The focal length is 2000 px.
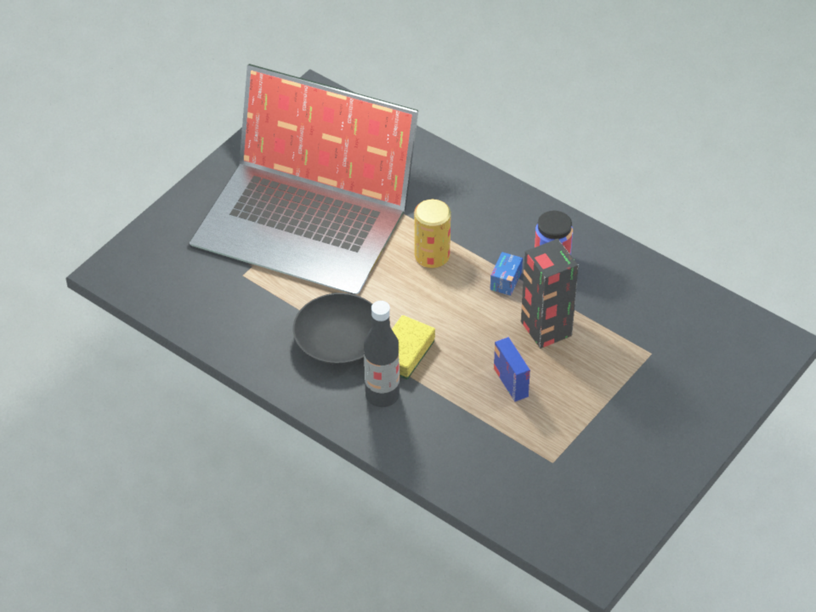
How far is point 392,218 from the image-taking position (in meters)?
3.775

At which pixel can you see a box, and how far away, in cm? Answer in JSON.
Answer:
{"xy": [506, 274], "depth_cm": 364.2}

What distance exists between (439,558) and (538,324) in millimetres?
795

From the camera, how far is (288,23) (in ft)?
17.204

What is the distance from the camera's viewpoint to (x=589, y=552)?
329.5 centimetres

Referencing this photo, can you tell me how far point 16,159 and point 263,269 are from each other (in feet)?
4.690

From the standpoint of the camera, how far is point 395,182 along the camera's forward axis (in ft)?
12.348

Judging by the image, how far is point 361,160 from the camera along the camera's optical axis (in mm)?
3768

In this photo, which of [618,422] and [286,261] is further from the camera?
[286,261]

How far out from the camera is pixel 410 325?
3570 mm

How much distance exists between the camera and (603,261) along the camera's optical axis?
3718mm

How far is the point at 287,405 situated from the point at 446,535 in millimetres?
806

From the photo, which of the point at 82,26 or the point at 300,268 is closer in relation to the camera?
the point at 300,268

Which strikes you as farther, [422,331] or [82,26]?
[82,26]

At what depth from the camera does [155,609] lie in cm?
406.7

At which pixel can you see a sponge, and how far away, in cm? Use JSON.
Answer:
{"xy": [412, 343], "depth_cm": 354.3}

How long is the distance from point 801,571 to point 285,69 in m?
1.899

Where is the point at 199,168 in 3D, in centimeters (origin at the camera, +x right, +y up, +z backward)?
(-40.4, 26.6, -388.0)

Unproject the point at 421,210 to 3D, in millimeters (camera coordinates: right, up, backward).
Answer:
(24, 174, -3636)
